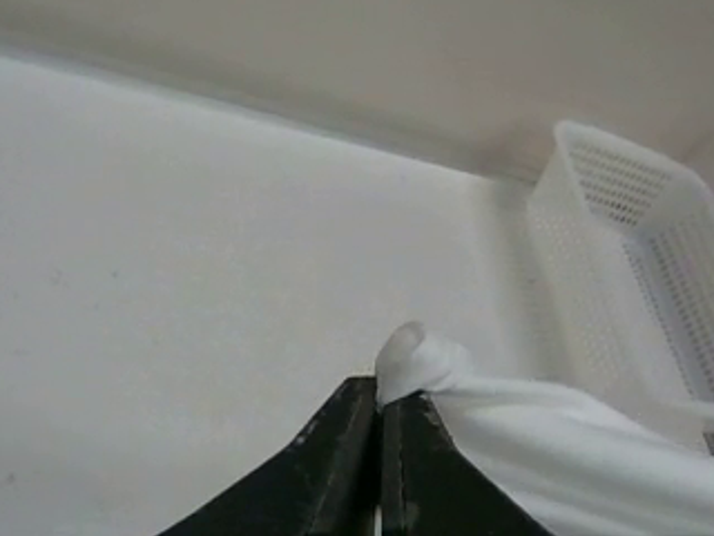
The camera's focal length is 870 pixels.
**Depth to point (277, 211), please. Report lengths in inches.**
about 30.5 in

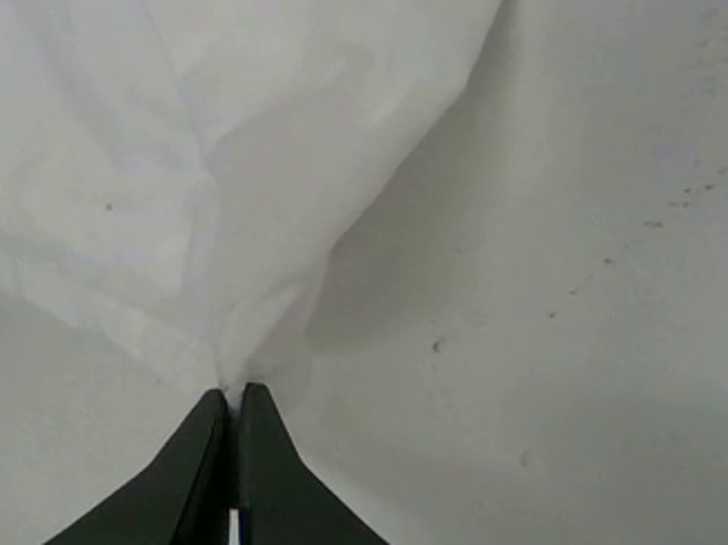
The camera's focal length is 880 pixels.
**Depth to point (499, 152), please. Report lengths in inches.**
about 8.1 in

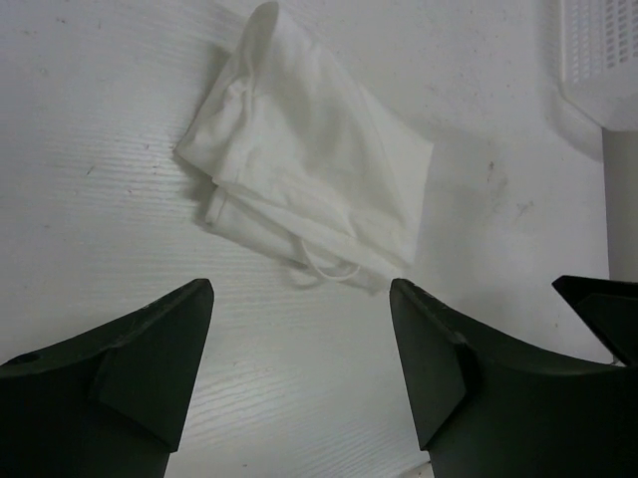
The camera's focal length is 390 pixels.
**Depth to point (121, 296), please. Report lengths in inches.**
about 7.3 in

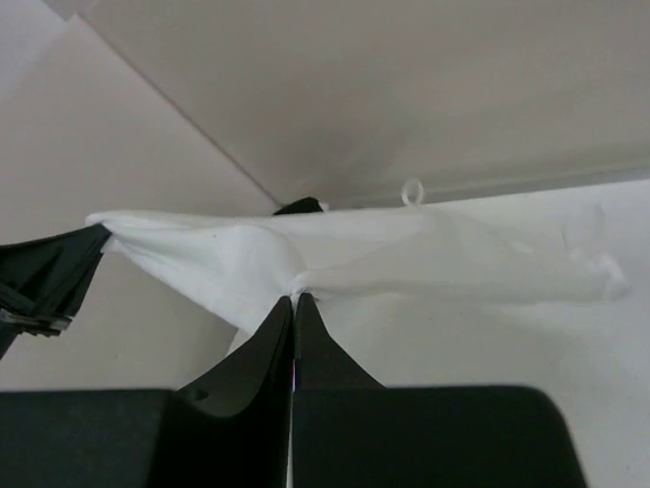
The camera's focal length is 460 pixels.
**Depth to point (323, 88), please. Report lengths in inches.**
about 26.9 in

